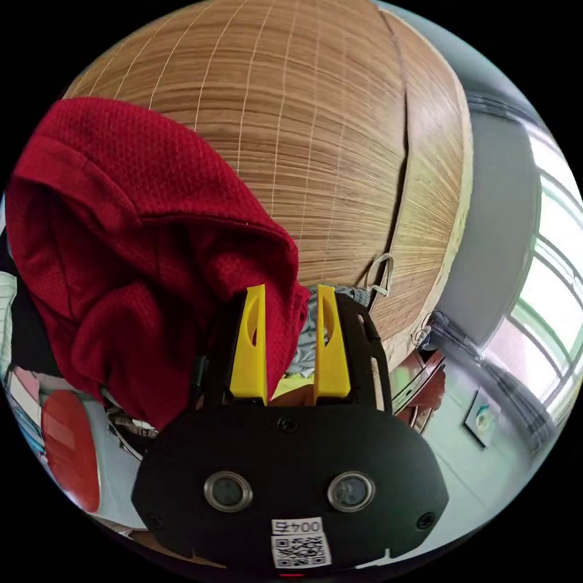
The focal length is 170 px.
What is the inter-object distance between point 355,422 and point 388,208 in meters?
0.455

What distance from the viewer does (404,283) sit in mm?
557

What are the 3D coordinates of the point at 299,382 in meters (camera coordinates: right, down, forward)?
(0.017, 0.207, 0.356)

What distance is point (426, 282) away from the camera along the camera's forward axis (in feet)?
2.340

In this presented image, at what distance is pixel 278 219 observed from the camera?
0.257 meters

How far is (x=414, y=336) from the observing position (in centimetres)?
107.3

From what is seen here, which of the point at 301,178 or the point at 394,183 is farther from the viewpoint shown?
the point at 394,183

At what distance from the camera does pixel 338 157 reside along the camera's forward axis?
9.52 inches

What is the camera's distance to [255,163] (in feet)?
0.650

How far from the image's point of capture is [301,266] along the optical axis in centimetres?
32.4

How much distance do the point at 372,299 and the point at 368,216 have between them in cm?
25.9

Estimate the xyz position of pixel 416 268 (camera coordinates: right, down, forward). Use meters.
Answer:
(0.487, -0.094, 0.561)

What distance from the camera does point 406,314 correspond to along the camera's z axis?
76.4cm

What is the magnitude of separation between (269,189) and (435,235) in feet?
2.362

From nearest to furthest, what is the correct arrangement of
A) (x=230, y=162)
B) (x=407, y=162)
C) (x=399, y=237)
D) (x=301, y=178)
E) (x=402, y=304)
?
(x=230, y=162), (x=301, y=178), (x=407, y=162), (x=399, y=237), (x=402, y=304)

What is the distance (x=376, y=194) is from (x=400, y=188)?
104mm

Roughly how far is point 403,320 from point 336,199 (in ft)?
2.576

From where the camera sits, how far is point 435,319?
1.471 meters

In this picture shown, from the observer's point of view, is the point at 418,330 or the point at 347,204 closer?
the point at 347,204

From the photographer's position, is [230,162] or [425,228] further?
[425,228]

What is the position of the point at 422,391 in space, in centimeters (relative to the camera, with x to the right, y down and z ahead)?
(107.2, 80.2, 99.5)

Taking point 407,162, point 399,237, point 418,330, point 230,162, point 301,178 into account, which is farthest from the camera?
point 418,330

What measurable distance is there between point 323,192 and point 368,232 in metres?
0.159
